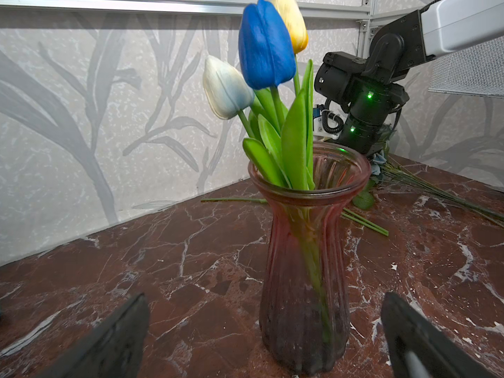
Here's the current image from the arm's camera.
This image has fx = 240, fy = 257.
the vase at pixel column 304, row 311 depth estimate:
221 mm
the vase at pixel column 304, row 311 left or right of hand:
right
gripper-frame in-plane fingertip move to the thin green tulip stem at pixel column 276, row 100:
right by 7 mm, then up by 59 mm
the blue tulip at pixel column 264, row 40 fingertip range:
114 mm
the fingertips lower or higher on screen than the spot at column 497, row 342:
higher
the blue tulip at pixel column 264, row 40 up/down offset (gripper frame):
up by 90 mm
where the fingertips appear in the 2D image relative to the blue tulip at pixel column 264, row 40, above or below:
below
